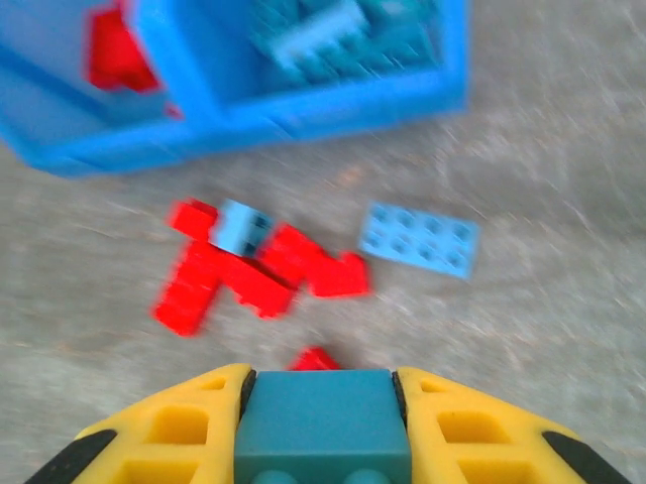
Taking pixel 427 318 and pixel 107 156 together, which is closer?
pixel 427 318

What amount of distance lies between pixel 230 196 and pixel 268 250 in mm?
67

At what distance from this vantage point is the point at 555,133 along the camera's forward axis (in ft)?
0.78

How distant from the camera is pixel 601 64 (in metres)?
0.24

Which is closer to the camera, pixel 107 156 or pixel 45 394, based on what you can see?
pixel 107 156

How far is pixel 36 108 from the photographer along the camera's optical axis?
284 mm

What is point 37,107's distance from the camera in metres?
0.28

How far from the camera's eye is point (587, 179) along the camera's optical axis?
0.753 feet

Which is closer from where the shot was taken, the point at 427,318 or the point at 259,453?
the point at 259,453

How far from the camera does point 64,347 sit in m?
0.32

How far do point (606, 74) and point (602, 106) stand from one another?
0.02 m

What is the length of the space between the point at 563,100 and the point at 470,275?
123 millimetres

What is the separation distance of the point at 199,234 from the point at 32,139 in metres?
0.14

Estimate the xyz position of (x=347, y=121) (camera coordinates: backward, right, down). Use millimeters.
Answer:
(-244, 13, -72)

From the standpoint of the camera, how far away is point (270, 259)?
0.25 m

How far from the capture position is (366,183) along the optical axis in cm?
26.8

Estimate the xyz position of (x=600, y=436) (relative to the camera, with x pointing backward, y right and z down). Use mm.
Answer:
(-207, 144, 105)

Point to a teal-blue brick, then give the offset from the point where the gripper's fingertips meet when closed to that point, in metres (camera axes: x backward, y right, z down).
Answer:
[323,408], offset (0.024, -0.001, -0.005)
